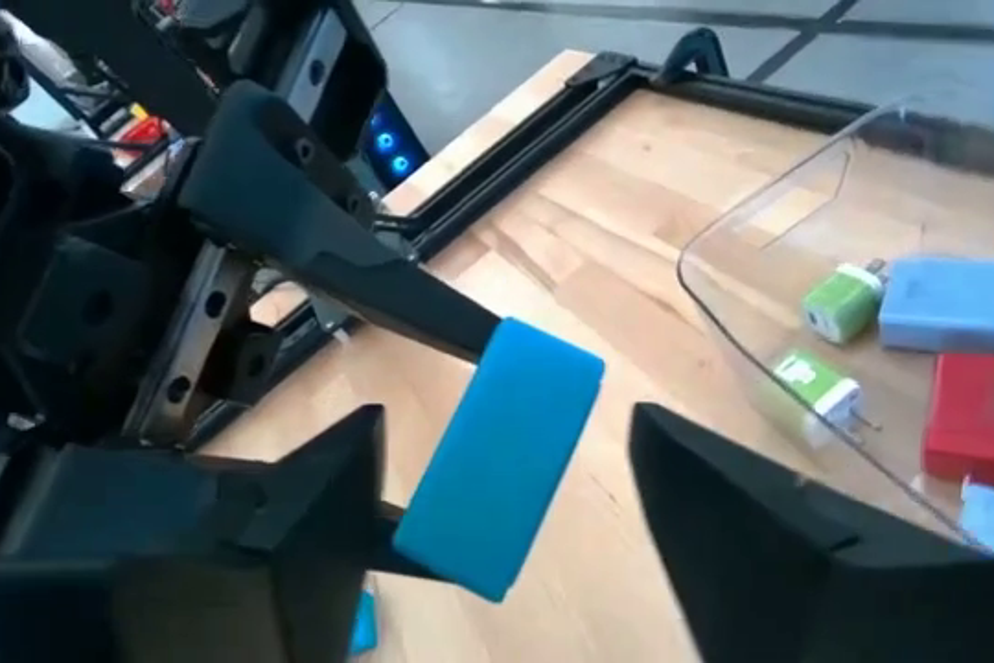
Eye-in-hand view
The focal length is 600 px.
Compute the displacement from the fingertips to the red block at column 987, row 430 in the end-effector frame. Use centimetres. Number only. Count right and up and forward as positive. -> (22.6, -8.1, 13.8)
